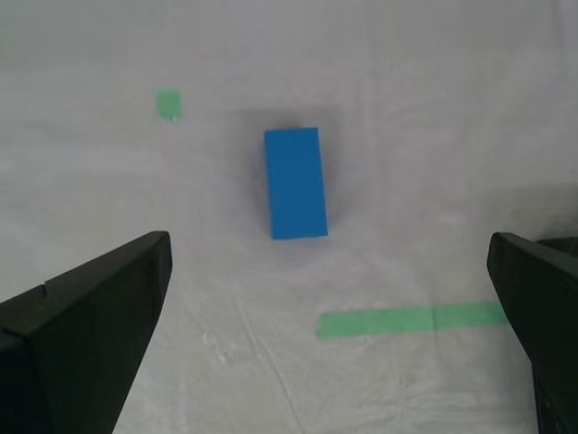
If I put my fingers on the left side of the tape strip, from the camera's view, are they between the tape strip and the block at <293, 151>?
Yes.
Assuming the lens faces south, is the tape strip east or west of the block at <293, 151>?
West.
